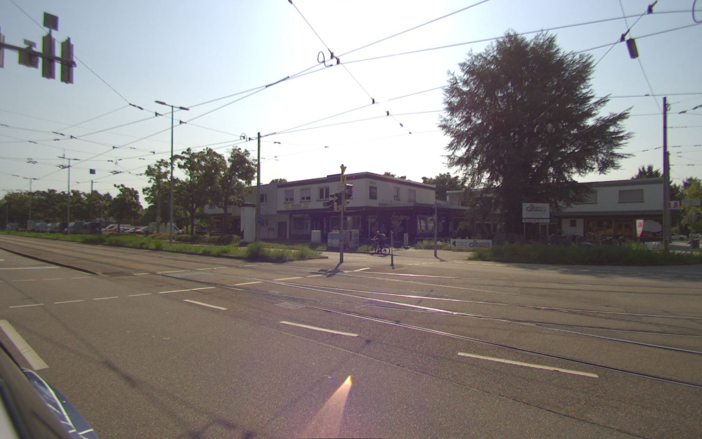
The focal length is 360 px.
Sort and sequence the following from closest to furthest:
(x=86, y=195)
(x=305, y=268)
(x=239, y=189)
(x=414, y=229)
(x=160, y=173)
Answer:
(x=305, y=268), (x=414, y=229), (x=239, y=189), (x=160, y=173), (x=86, y=195)

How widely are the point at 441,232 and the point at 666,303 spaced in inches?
1215

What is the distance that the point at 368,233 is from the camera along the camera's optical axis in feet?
125

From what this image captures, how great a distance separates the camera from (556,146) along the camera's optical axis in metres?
32.3

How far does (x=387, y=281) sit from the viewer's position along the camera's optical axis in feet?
37.9

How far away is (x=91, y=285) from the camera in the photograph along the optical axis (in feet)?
31.7

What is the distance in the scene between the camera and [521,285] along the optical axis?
34.8 ft

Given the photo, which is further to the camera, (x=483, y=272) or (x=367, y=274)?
(x=483, y=272)

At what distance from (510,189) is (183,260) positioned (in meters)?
27.1

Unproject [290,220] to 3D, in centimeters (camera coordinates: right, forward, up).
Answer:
(-697, 4595, -28)

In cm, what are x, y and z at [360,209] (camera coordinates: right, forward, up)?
(144, 3556, 81)

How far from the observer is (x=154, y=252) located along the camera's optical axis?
81.9 feet

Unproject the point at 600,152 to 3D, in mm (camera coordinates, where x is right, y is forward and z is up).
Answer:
(18511, 26449, 4652)

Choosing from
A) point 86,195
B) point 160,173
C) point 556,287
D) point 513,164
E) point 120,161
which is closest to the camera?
point 556,287

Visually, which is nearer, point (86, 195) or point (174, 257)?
point (174, 257)

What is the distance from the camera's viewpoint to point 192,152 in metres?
45.6

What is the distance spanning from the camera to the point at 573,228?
145 feet

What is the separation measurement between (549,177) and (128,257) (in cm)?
3181

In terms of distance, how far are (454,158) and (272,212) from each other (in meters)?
22.5

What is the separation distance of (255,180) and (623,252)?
35.1m

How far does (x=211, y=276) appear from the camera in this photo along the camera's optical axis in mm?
12315

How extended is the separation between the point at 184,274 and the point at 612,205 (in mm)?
44505
